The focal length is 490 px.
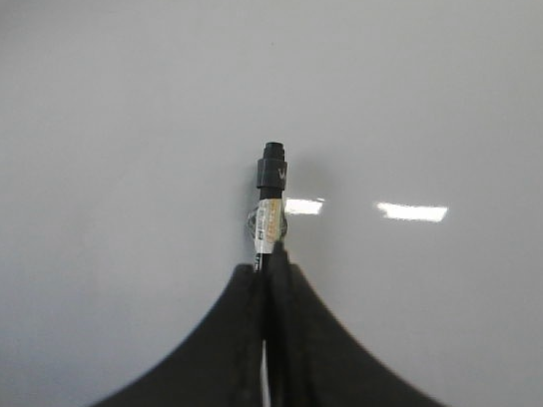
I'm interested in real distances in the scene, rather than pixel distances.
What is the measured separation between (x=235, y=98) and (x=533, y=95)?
0.775ft

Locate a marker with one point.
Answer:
[271, 204]

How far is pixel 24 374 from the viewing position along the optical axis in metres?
0.36

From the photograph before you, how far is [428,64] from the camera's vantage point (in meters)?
0.39

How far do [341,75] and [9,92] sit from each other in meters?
0.26

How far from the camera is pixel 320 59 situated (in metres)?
0.39

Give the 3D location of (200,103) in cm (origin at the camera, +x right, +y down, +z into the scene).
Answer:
(-5.6, -7.8, 37.9)

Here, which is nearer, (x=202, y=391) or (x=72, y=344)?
(x=202, y=391)

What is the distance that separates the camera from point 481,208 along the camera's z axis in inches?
14.87

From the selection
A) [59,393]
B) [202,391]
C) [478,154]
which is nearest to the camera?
[202,391]

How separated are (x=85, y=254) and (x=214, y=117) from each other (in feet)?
0.46

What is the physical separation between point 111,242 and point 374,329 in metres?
0.20

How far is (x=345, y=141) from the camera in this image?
38.0cm

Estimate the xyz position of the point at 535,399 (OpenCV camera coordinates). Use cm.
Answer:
(19.2, 14.3, 36.5)

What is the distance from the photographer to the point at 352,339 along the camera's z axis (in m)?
0.09

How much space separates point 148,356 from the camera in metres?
0.36

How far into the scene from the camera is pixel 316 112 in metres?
0.38

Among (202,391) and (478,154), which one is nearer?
(202,391)
